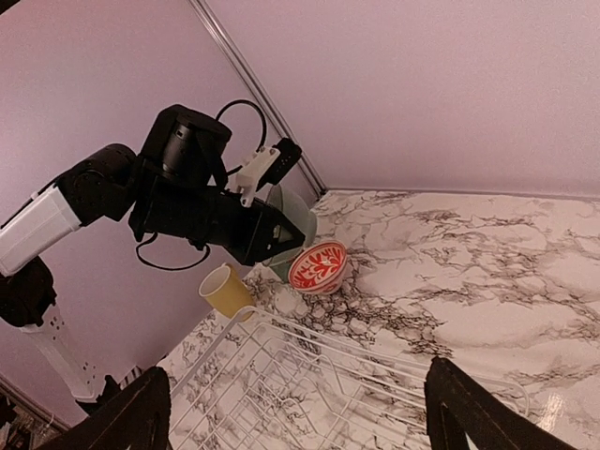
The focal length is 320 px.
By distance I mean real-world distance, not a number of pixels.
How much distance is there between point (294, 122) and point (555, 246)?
693 millimetres

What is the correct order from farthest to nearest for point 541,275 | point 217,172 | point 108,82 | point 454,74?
1. point 108,82
2. point 454,74
3. point 541,275
4. point 217,172

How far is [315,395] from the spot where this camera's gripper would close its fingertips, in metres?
0.373

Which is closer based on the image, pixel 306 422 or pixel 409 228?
pixel 306 422

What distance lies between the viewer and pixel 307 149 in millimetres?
902

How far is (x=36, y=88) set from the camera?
1.718 feet

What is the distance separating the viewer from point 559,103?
33.9 cm

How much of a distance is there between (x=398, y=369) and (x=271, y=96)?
2.415 feet

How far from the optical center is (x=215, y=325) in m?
0.690

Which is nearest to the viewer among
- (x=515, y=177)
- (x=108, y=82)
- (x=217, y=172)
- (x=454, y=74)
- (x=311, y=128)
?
(x=217, y=172)

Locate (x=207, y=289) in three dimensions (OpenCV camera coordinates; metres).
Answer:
(-0.174, 0.135, 0.637)

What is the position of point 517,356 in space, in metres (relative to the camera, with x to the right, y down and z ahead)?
(0.261, 0.155, 0.290)

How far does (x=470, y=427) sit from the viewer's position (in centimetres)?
6.2

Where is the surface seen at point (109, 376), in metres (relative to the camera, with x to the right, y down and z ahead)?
(-0.344, 0.288, 0.493)

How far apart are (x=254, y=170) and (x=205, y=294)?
34.4 centimetres

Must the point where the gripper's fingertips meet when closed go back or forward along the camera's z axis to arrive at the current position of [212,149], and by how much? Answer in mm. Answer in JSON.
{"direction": "forward", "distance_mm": 184}

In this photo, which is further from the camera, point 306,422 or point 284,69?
point 284,69

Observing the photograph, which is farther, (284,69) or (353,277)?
(284,69)

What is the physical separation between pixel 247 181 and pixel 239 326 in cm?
39.8

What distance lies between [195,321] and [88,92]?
632 millimetres

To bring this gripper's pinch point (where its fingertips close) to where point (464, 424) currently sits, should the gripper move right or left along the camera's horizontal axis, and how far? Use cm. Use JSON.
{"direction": "right", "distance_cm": 4.4}

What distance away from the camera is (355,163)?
31.49 inches

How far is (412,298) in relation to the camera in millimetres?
458

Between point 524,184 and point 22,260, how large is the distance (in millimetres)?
768

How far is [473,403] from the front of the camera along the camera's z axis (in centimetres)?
6.3

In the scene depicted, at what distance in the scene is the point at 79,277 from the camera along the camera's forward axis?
0.629m

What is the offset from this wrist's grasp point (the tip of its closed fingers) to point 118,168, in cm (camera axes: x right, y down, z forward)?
(-16.8, -10.4, 18.3)
